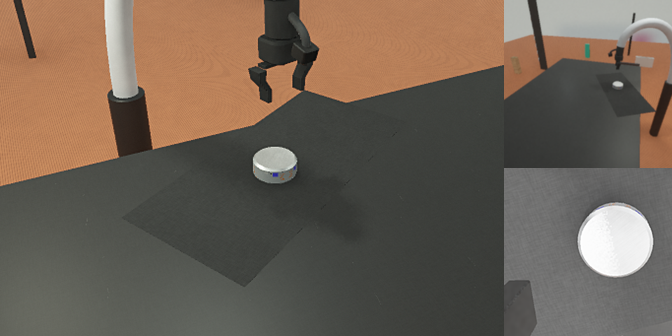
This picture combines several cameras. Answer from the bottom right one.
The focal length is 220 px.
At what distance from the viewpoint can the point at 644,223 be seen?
0.229 m

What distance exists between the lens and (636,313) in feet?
1.013

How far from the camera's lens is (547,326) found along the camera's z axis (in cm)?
33.8

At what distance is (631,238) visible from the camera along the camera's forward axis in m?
0.237

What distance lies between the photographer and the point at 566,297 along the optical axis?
0.317 m

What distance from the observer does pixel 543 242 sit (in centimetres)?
29.4

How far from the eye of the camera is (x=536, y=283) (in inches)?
12.46

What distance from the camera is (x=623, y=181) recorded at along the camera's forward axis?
250 mm

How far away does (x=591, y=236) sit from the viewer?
244 millimetres
